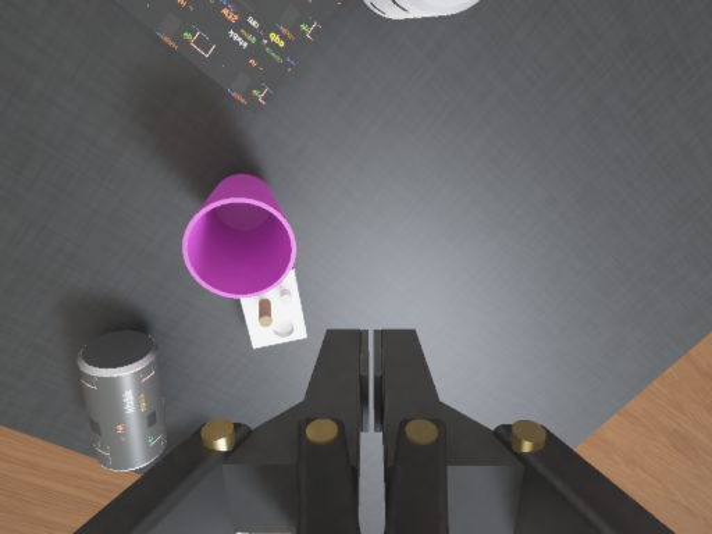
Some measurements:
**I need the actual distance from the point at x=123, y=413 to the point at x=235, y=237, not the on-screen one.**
18.7cm.

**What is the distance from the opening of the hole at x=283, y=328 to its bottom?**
0.8cm.

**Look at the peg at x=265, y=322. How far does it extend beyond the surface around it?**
3.2cm.

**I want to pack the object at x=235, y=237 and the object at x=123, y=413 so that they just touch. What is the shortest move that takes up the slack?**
12.1cm.

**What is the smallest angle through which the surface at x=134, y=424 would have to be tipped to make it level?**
24 degrees.

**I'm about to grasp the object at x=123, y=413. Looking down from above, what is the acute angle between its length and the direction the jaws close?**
83 degrees.

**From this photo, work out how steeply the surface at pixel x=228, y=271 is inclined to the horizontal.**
83 degrees.

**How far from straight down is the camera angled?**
29 degrees.

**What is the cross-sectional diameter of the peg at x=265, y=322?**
1.2cm.

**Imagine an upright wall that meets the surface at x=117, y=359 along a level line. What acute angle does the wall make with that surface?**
0 degrees.

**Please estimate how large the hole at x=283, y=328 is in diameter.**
2.1cm.

